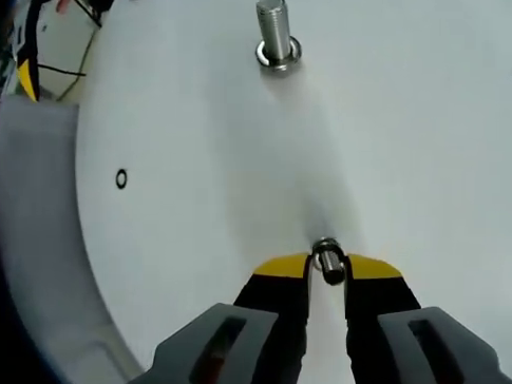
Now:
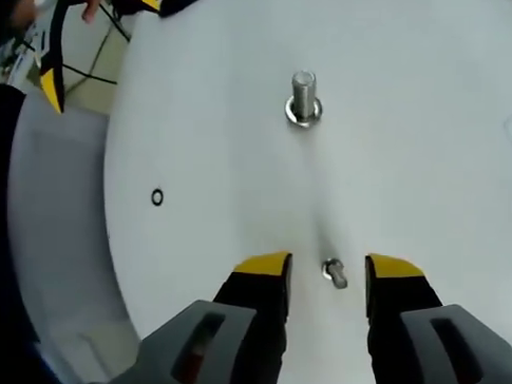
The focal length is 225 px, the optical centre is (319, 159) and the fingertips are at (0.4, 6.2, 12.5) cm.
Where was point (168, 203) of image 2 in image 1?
[135, 185]
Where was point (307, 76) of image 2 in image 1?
[274, 1]
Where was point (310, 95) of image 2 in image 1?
[281, 24]
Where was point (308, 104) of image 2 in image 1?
[281, 40]
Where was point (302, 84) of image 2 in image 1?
[268, 9]
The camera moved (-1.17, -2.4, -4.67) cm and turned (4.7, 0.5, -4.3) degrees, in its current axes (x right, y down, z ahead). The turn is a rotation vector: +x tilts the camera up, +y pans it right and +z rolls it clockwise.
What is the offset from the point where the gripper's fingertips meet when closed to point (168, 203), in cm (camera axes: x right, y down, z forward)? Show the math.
Same point in image 1: (135, 185)
Lens distortion: too large to triangulate
Depth ≈ 19.4 cm
Right of the camera ≈ -15.9 cm
Down from the camera ≈ 4.6 cm
Offset = (right, down, depth) - fingertips = (-15.9, 4.6, 19.4) - (0.4, 6.2, 12.5) = (-16.3, -1.6, 6.9) cm
Between the fingers? no
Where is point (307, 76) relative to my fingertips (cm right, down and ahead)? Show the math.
Same point in image 1: (274, 1)
Lens distortion: too large to triangulate
Depth ≈ 16.6 cm
Right of the camera ≈ -0.9 cm
Down from the camera ≈ -6.5 cm
Offset = (right, down, depth) - fingertips = (-0.9, -6.5, 16.6) - (0.4, 6.2, 12.5) = (-1.3, -12.7, 4.1) cm
Between the fingers? no
